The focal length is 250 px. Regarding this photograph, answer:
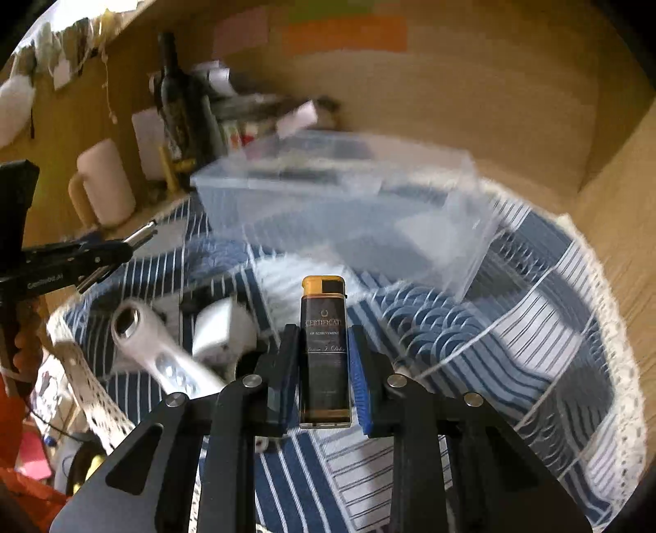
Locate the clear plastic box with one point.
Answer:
(349, 217)

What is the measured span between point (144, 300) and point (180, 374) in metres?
0.116

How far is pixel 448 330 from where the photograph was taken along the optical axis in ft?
0.537

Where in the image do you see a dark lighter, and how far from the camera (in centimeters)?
(323,352), 10.9 centimeters

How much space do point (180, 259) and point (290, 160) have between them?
20.6 centimetres

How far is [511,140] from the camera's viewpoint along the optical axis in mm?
254

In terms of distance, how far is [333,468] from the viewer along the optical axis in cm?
10.6

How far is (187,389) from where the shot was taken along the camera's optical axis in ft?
0.403

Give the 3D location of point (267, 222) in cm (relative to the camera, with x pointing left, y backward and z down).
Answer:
(4.6, -21.1, -4.3)

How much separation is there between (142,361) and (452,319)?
0.228 m

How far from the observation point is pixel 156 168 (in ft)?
1.287

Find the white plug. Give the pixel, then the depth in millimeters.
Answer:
[221,332], 135 millimeters

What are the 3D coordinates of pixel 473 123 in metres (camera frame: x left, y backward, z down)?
(-0.221, -0.272, -0.216)

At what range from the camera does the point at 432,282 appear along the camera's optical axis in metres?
0.184

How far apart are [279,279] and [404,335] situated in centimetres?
10.9

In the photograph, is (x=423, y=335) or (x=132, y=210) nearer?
(x=423, y=335)

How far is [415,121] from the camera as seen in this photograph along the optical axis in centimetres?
31.6

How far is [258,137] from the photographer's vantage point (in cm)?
34.1

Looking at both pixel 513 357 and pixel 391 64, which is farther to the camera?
pixel 391 64

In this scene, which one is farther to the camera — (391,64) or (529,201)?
(529,201)
